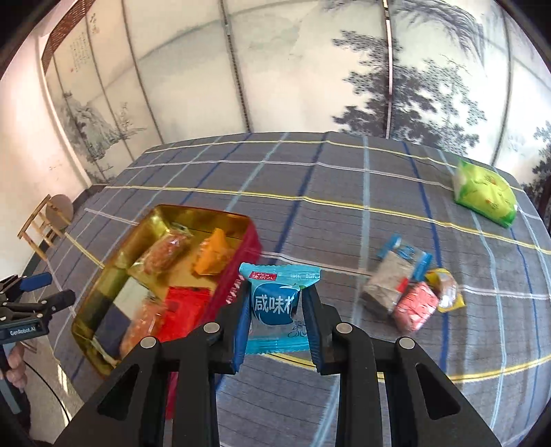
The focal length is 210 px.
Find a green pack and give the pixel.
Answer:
(486, 193)

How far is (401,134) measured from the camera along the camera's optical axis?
0.534 meters

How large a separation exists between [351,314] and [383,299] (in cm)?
3.7

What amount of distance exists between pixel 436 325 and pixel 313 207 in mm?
228

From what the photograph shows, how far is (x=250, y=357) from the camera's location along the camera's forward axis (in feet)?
0.574

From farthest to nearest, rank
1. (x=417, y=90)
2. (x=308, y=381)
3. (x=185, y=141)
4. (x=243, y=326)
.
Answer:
(x=185, y=141)
(x=417, y=90)
(x=308, y=381)
(x=243, y=326)

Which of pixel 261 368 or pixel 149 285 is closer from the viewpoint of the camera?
pixel 261 368

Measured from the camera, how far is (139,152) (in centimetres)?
104.7

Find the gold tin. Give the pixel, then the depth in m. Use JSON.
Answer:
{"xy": [193, 215], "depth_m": 0.276}

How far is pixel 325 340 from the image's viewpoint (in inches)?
2.84

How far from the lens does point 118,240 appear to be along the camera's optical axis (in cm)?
32.5

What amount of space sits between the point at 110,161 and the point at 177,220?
1532 millimetres

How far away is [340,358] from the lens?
2.55 inches

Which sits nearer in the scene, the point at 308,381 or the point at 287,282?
the point at 287,282

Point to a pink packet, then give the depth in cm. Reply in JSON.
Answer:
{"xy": [415, 306], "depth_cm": 15.7}

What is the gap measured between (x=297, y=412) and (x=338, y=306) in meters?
0.113

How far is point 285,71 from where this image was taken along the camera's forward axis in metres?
0.522

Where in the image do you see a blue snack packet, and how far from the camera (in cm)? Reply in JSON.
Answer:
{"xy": [276, 309], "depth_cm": 9.9}

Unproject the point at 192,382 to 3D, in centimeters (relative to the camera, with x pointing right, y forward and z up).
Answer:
(-2.6, 5.0, -4.6)

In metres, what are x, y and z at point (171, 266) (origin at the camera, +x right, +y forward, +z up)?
(-0.145, 0.265, -0.046)

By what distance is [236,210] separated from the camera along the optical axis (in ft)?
1.065
